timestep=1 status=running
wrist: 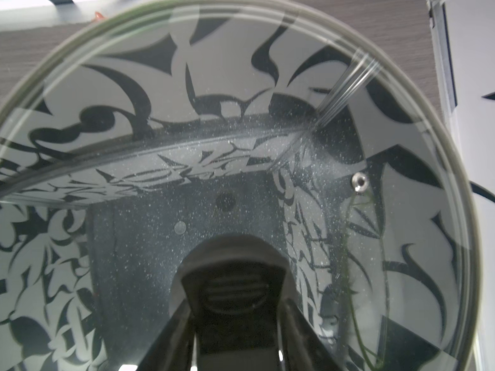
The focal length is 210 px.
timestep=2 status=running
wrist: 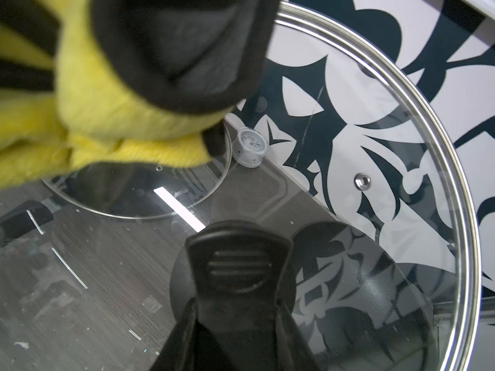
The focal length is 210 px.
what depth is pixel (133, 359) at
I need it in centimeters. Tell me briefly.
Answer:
It's roughly 27.5 cm from the lens.
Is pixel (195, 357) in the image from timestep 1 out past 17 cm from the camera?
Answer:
nope
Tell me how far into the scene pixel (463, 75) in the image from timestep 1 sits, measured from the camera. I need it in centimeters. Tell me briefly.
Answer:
The depth is 26.5 cm.
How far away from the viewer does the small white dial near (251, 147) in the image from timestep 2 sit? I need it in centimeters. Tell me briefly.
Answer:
About 49.8 cm from the camera.
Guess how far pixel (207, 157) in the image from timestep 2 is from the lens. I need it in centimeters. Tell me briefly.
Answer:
It's roughly 8.9 cm from the lens.
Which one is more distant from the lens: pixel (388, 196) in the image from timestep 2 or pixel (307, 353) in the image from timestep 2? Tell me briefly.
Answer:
Pixel (388, 196) in the image from timestep 2, by depth.
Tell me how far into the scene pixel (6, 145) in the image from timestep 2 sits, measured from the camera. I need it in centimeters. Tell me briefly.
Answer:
About 7.2 cm from the camera.
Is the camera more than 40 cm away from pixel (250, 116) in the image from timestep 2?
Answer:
yep
